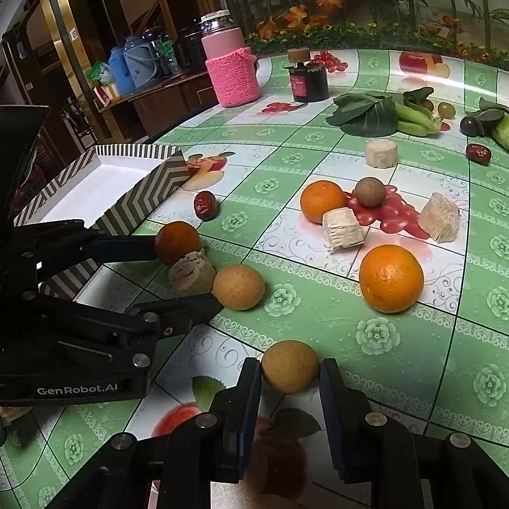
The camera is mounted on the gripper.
Prompt: Name the smaller of the two real objects: the orange located at x=392, y=276 or the small round tan-brown fruit located at x=289, y=362.
Response: small round tan-brown fruit

Prompt: To get the red date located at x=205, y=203 over to the orange located at x=392, y=276, would it have to go right or left in the image?
Response: right

Prompt: Which horizontal direction in the frame leads the red date to the small round tan-brown fruit located at x=289, y=362?
Response: right

Prompt: Imagine the robot picked up the red date and placed it at the orange located at x=392, y=276. Would it have moved the object closer to the camera or farther from the camera?
Response: closer

Prompt: The red date stays put; to reach it, must the small round tan-brown fruit located at x=289, y=362 move farther from the camera or closer to it?
Response: farther

Prompt: To reach the small round tan-brown fruit located at x=289, y=362, which vertical direction in the picture must the orange located at x=392, y=276 travel?
Response: down

Prompt: Considering only the image's vertical axis, to reach the red date, which way does the small round tan-brown fruit located at x=289, y=362 need to move?
Response: up

